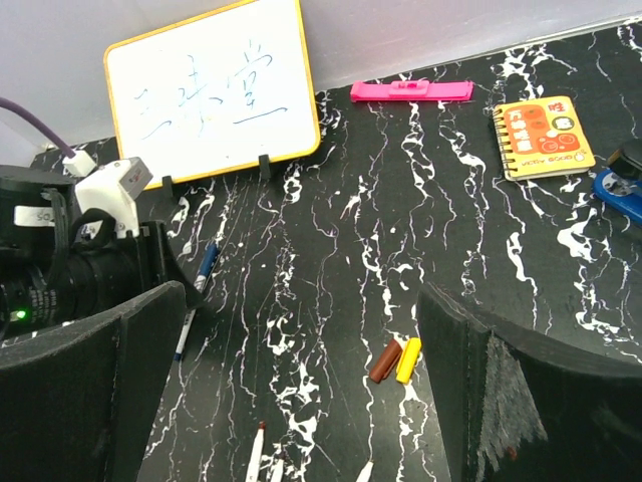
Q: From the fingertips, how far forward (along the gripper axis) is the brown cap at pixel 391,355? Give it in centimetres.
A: 6.7 centimetres
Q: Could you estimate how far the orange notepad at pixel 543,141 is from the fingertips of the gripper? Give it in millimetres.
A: 383 millimetres
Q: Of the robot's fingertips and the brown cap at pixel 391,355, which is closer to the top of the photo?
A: The robot's fingertips
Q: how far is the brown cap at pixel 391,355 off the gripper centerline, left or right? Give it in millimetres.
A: Right 73 millimetres
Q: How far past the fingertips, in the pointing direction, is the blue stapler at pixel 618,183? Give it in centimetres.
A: 19.3 centimetres
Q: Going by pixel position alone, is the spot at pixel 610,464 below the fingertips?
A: Yes
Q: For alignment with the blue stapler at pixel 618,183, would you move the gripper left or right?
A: Right
